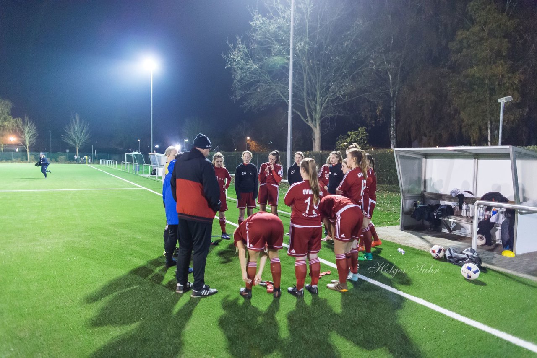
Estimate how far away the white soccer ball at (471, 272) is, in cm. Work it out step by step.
Opposite edges: (460, 271), (479, 271)
True size ≈ 29.8 cm
Size in pixels = 479 − 460 = 19 px
Focal length ≈ 320 px
Distance = focal length × true size / size in pixels = 320 × 29.8 / 19 = 501.9 cm
